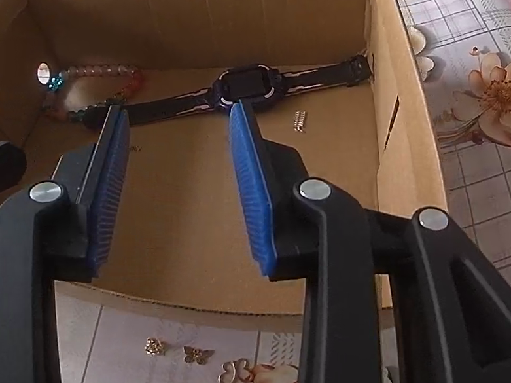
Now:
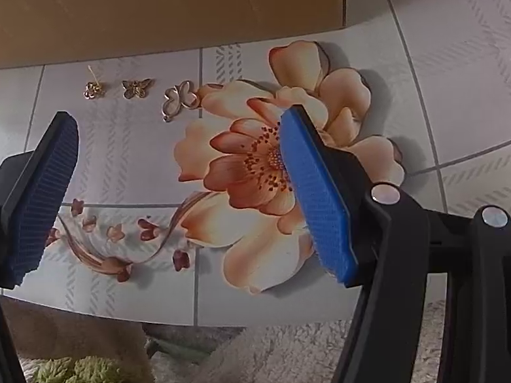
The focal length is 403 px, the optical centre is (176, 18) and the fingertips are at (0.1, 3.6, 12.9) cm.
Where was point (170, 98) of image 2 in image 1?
[226, 371]
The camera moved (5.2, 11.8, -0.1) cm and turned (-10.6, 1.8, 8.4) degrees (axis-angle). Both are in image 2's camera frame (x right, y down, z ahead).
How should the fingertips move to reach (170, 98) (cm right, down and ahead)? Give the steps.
Match in image 1: (226, 371)
Lens distortion: too large to triangulate
Estimated depth ≈ 19.3 cm
Right of the camera = (x − centre x) × depth ÷ focal length = (170 − 176) × 19.3 ÷ 403 = -0.3 cm
Down from the camera = (y − centre y) × depth ÷ focal length = (98 − 18) × 19.3 ÷ 403 = 3.8 cm
Offset = (right, down, depth) − fingertips = (-0.3, 3.8, 19.3) − (0.1, 3.6, 12.9) = (-0.4, 0.2, 6.4) cm
Would closing now pinch that exact spot? no
